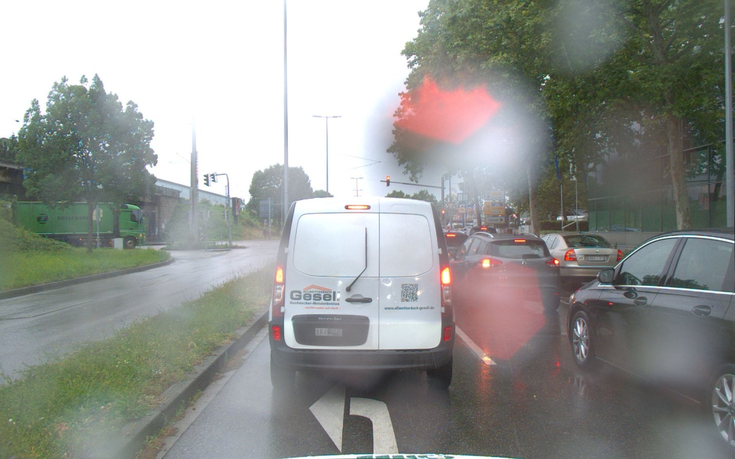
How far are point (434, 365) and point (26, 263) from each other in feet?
77.0

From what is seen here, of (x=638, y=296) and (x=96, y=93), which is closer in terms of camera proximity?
(x=638, y=296)

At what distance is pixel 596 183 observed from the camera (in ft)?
159

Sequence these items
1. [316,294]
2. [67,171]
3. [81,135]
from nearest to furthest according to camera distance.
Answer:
[316,294] < [81,135] < [67,171]

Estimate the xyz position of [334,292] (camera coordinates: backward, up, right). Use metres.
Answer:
(-5.48, -0.56, -0.35)

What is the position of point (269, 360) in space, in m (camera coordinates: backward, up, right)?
(-5.35, -1.12, -0.90)

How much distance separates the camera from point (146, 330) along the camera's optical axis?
27.3ft

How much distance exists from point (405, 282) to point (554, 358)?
6659 mm

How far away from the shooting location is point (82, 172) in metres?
34.7

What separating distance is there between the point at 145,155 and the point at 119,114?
7.51 ft

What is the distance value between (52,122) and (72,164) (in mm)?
2254

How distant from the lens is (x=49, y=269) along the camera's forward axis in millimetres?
22162

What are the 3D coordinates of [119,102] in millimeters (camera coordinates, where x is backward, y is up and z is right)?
(-33066, 6286, -13612)

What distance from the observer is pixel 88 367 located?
562cm

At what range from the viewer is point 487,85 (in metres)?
17.3

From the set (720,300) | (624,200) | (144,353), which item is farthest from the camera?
(624,200)

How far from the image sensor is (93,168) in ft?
117

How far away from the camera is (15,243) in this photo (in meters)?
29.8

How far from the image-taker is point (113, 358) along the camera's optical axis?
239 inches

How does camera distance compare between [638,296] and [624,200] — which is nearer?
[638,296]

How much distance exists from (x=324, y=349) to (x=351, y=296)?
50 cm

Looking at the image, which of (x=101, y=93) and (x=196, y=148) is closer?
(x=101, y=93)

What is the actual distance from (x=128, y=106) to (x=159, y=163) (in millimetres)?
3156
